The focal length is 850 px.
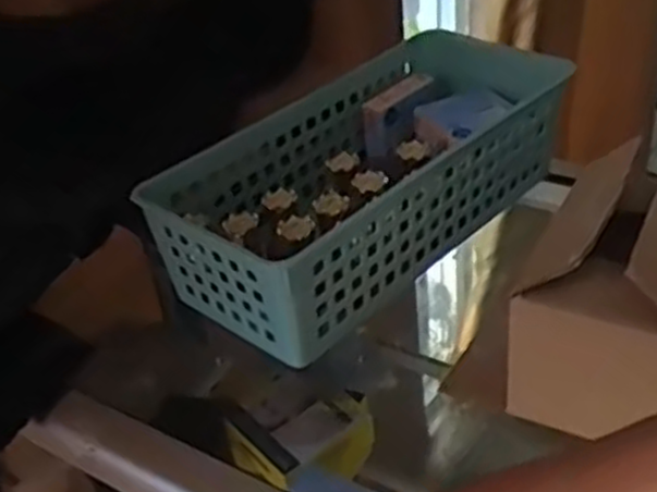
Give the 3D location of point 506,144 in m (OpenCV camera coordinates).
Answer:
(0.118, -0.067, 0.562)

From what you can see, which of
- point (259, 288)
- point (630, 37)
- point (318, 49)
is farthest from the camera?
point (630, 37)

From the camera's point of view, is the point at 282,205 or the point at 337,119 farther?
the point at 337,119

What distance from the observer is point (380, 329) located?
34.47 inches

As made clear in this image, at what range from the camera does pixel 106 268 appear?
0.791 metres

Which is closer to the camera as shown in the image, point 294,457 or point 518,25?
point 294,457

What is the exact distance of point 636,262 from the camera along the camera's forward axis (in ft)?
1.200

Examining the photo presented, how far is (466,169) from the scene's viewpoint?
21.29 inches

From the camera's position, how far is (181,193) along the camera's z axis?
549 mm

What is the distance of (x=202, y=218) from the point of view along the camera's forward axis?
552 millimetres

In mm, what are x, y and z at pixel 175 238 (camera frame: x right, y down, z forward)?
(-91, -4, 511)

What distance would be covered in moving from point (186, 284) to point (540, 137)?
10.41 inches

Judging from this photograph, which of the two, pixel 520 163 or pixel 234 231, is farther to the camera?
pixel 520 163

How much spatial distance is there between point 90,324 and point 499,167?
45.1 cm

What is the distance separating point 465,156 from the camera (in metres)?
0.532

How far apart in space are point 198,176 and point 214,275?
8.0 centimetres

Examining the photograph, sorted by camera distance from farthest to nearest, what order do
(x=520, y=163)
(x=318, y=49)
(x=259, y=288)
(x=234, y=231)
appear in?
(x=318, y=49) → (x=520, y=163) → (x=234, y=231) → (x=259, y=288)

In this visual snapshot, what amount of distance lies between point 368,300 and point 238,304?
8.0 cm

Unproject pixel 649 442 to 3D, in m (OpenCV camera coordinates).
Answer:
(0.116, 0.071, 0.301)

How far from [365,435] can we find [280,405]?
7.2 centimetres

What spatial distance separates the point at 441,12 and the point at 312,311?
3.378 ft

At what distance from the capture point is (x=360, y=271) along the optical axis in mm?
498

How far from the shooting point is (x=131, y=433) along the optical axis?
1.686 ft
